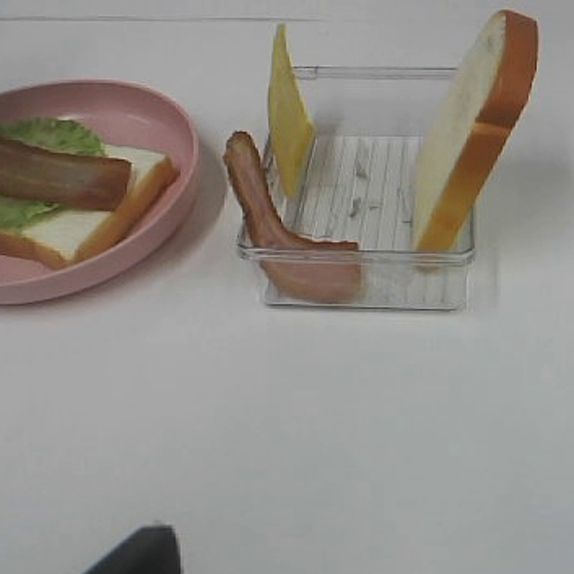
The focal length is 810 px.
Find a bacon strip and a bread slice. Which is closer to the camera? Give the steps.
Bacon strip: at (4, 166), depth ≈ 49.8 cm
Bread slice: at (488, 90), depth ≈ 41.6 cm
Compare the depths: 41.6 < 49.8
Closer to the camera: bread slice
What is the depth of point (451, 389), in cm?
44.0
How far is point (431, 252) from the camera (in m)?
0.44
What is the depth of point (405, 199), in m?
0.54
